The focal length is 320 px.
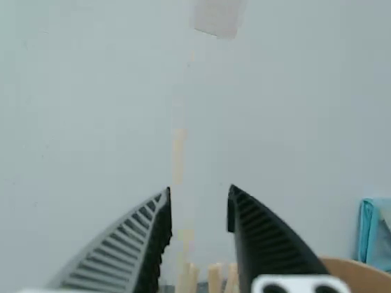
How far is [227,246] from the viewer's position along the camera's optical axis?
460 millimetres

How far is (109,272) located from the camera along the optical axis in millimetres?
83

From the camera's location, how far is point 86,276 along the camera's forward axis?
0.082 meters

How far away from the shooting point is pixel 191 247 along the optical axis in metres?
0.437

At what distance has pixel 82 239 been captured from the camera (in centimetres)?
37.4

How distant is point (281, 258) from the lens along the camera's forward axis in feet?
0.281

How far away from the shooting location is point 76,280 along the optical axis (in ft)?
0.265

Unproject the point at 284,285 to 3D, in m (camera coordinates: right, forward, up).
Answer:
(0.020, 0.072, -0.031)

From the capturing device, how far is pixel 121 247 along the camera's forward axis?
0.092m

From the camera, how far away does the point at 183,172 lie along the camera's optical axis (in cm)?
39.4
